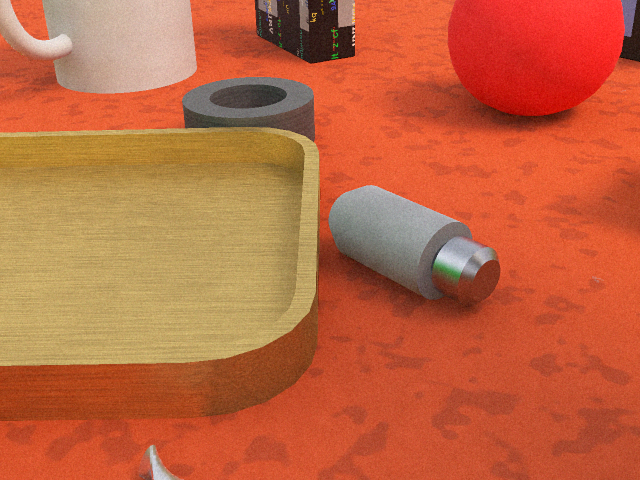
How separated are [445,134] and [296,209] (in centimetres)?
9.7

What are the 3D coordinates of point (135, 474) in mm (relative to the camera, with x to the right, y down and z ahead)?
(-38, 49, 164)

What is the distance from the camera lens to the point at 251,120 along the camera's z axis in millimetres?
302

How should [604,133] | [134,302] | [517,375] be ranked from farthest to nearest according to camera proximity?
[604,133] > [134,302] > [517,375]

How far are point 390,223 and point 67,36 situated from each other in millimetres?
244

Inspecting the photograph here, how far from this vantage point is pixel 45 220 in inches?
10.38

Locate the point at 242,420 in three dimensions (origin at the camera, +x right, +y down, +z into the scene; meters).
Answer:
(-0.018, 0.041, 0.177)

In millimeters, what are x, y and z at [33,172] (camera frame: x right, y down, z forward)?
(-110, -26, 301)

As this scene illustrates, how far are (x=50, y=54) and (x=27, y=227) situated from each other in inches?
5.98

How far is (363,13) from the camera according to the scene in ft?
1.779

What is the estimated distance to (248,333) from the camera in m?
0.202

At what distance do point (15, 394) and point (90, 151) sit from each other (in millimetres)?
145

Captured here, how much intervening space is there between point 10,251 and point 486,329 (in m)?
0.147

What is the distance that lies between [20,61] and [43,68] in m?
0.025

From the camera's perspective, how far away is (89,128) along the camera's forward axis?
35.2cm

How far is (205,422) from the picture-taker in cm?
17.7

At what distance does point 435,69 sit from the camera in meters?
0.418

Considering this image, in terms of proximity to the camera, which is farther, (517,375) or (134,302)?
(134,302)

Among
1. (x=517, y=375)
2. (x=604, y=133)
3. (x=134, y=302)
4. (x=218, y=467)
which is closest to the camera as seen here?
(x=218, y=467)

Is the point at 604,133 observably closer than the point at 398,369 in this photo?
No

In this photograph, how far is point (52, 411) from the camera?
0.178m

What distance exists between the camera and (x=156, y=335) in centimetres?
20.3

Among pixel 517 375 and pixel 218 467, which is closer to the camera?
pixel 218 467
